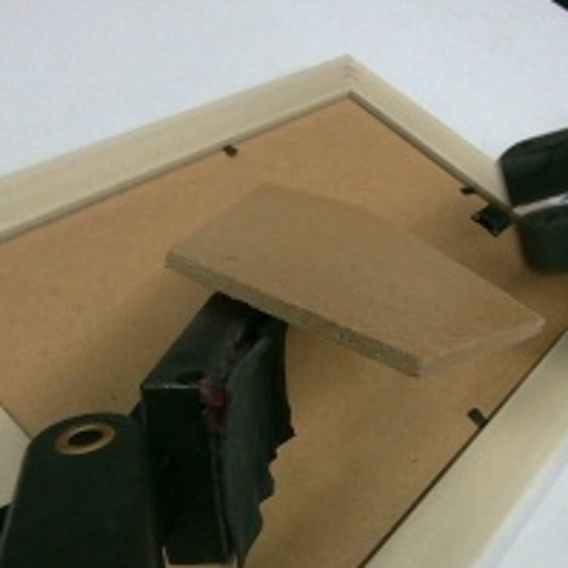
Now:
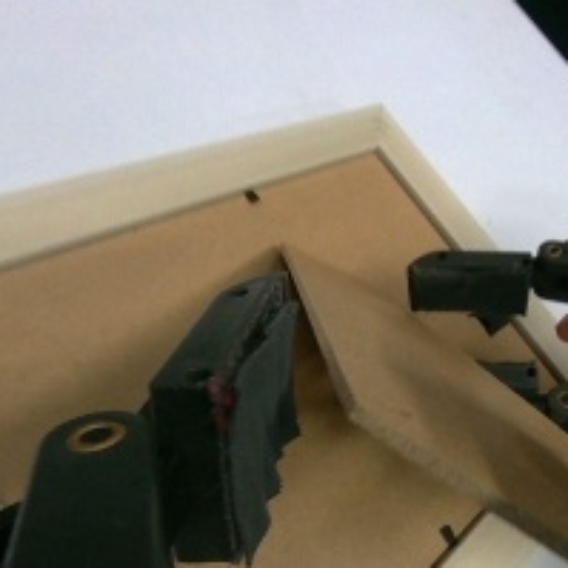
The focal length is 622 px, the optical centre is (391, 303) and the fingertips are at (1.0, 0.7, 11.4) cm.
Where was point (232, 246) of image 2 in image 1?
[216, 194]
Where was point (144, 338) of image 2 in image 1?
[142, 279]
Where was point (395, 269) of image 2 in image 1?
[384, 192]
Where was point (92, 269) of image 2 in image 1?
[85, 230]
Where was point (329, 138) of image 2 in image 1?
[299, 90]
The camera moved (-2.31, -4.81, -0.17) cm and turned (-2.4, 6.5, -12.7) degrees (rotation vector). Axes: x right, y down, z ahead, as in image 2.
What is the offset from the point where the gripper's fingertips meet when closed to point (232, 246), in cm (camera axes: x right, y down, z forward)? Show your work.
Same point in image 1: (216, 194)
Lens distortion: small
Corrected for the turn = (216, 194) rotated by (2.4, -6.5, 12.7) degrees = (169, 117)
Shift in y = 117 - 246 = -129 px
Pixels from centre = 117 - 303 = -186 px
Depth = (focal length * move down - pixels from centre * move ahead) / shift = (622 * (-4.81) - (-186) * (-0.17)) / (-129) = (-2991.82 - 31.62) / (-129) = -3023.44 / (-129) = 23.4 cm
Right of the camera = (x - centre x) * depth / focal length = (232 - 391) * 23.4 / 622 = -6.0 cm
Down from the camera = (y - centre y) * depth / focal length = (246 - 303) * 23.4 / 622 = -2.1 cm
From the fingertips = (right, down, depth) - fingertips = (-6.0, -2.1, 23.4) - (1.0, 0.7, 11.4) = (-7.0, -2.8, 12.0) cm
Would closing now pinch that exact spot? no
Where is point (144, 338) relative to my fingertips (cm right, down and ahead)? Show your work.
Same point in image 1: (142, 279)
Lens distortion: small
Corrected for the turn = (142, 279) rotated by (2.4, -6.5, 12.7) degrees = (70, 186)
Shift in y = 186 - 338 = -152 px
Pixels from centre = 186 - 303 = -117 px
Depth = (focal length * move down - pixels from centre * move ahead) / shift = (622 * (-4.81) - (-117) * (-0.17)) / (-152) = (-2991.82 - 19.89) / (-152) = -3011.71 / (-152) = 19.8 cm
Right of the camera = (x - centre x) * depth / focal length = (144 - 391) * 19.8 / 622 = -7.9 cm
Down from the camera = (y - centre y) * depth / focal length = (338 - 303) * 19.8 / 622 = 1.1 cm
From the fingertips = (right, down, depth) - fingertips = (-7.9, 1.1, 19.8) - (1.0, 0.7, 11.4) = (-8.9, 0.4, 8.4) cm
Would closing now pinch that exact spot? no
